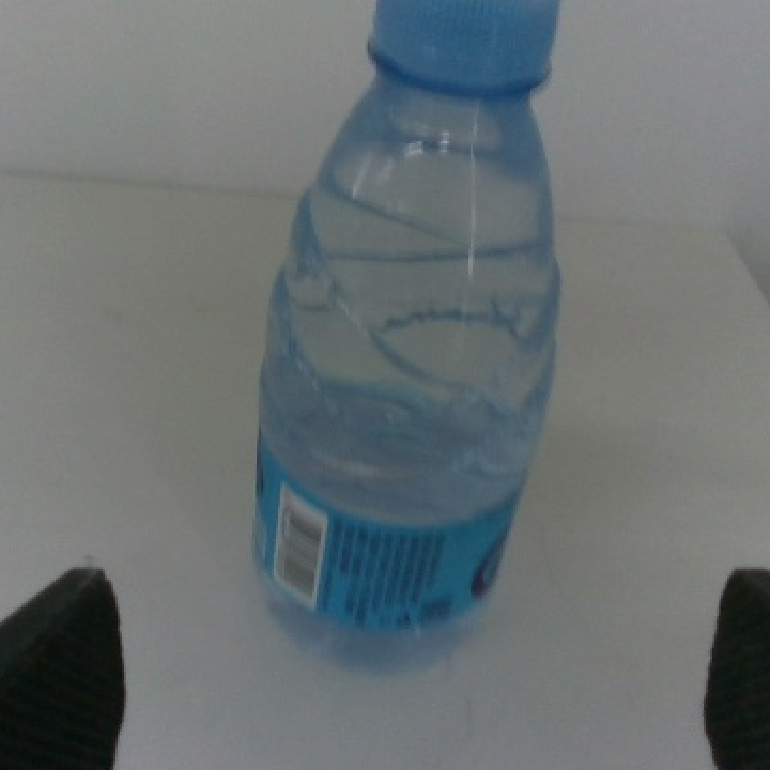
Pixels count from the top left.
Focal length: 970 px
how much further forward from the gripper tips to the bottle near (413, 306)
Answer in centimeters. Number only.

6.7

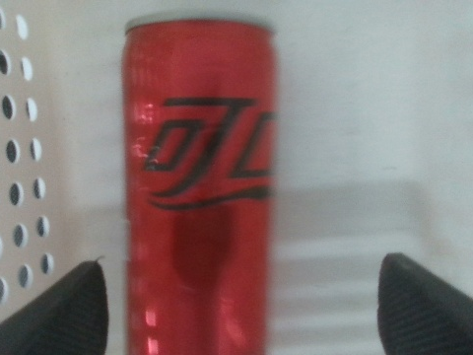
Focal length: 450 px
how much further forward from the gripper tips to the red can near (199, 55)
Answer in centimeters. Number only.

6.5

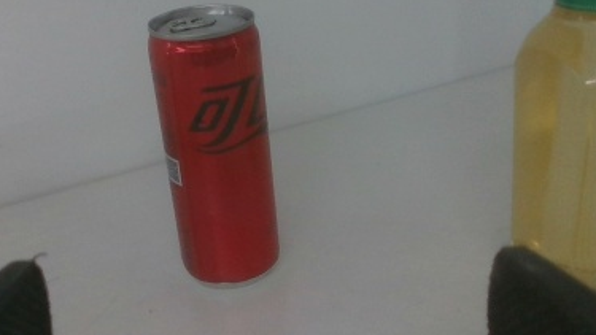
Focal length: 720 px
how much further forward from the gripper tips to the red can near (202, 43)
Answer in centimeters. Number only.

23.0

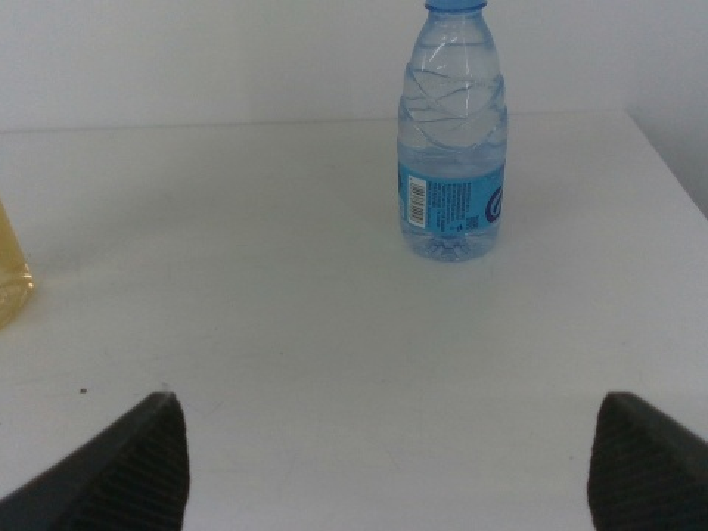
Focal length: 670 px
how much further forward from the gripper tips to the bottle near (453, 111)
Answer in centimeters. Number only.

27.0

